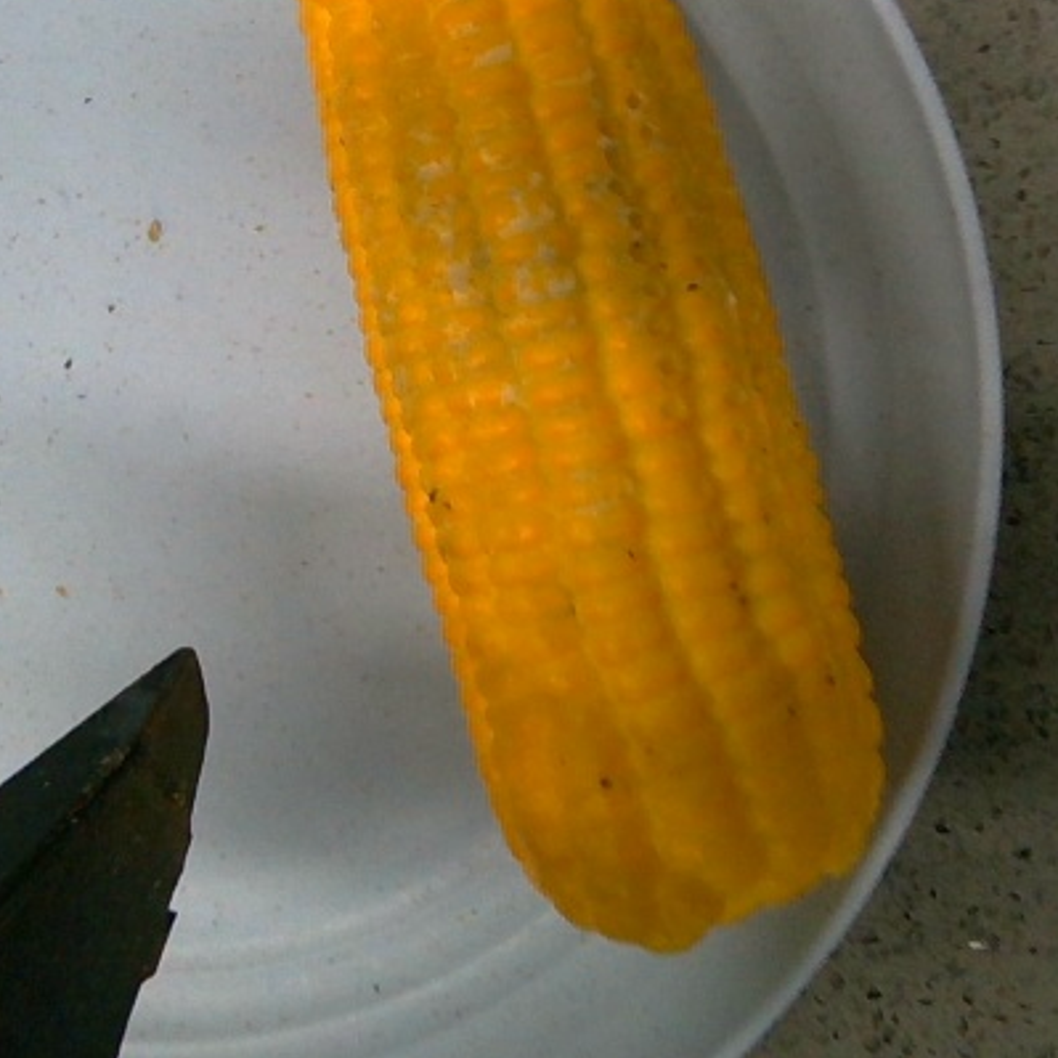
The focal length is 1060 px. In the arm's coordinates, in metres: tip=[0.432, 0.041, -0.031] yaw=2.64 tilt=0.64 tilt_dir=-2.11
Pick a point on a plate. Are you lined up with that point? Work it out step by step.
Plate: at (35, 425)
Where the gripper would land if it went straight down: (609, 669)
Offset right in the image: about -0.079 m
Offset up in the image: about 0.029 m
Image right, in the arm's axes = (cos(yaw), sin(yaw)) = (cos(2.64), sin(2.64)) = (-0.877, 0.481)
Image up, in the arm's axes = (-sin(yaw), cos(yaw)) = (-0.481, -0.877)
Move = offset right * image right + offset up * image up = -0.079 * (-0.877, 0.481) + 0.029 * (-0.481, -0.877) = (0.055, -0.063) m
Goal = tip + move = (0.432, 0.041) + (0.055, -0.063) = (0.487, -0.022) m
Length of the move = sqrt(0.055^2 + (-0.063)^2) = 0.084 m
Lined up (within 0.02 m)? 0.084 >= 0.02, so no
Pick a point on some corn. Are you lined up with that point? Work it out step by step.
Corn: at (600, 441)
Where the gripper would land if it went straight down: (609, 669)
Offset right in the image: about -0.001 m
Offset up in the image: about 0.023 m
Image right, in the arm's axes = (cos(yaw), sin(yaw)) = (cos(2.64), sin(2.64)) = (-0.877, 0.481)
Image up, in the arm's axes = (-sin(yaw), cos(yaw)) = (-0.481, -0.877)
Move = offset right * image right + offset up * image up = -0.001 * (-0.877, 0.481) + 0.023 * (-0.481, -0.877) = (-0.010, -0.021) m
Goal = tip + move = (0.432, 0.041) + (-0.010, -0.021) = (0.422, 0.020) m
Length of the move = sqrt((-0.010)^2 + (-0.021)^2) = 0.023 m
Lined up (within 0.02 m)? 0.023 >= 0.02, so no
